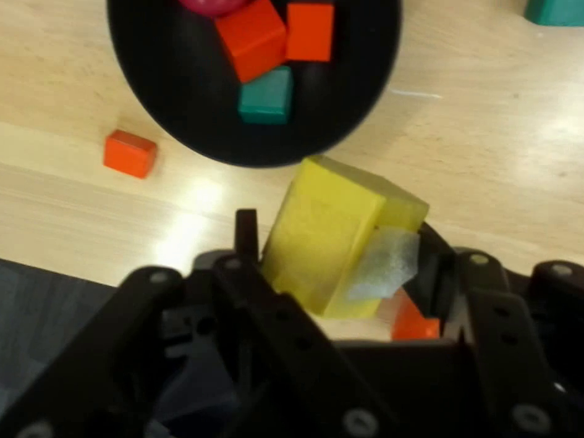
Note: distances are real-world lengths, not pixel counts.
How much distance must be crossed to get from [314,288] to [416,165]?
25.0cm

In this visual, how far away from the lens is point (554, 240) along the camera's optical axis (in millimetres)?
389

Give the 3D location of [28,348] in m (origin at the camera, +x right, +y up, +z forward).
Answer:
(-1.218, -0.597, 1.996)

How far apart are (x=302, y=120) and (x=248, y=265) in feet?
0.717

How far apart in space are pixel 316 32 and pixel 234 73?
0.073 metres

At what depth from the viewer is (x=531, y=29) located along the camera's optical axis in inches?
12.06

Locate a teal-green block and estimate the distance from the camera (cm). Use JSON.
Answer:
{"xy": [266, 97], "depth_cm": 31.1}

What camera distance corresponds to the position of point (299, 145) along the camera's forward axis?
306 mm

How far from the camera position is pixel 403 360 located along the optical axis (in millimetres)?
92

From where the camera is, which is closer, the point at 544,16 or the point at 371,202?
the point at 371,202

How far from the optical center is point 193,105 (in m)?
0.318

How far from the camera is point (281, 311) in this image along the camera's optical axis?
0.095m

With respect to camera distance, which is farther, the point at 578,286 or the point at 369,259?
the point at 369,259

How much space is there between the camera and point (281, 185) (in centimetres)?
38.7

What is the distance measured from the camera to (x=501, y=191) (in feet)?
1.213

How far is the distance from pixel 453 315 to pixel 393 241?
4.1cm

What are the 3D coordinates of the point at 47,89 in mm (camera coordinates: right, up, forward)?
(-202, 108, 360)
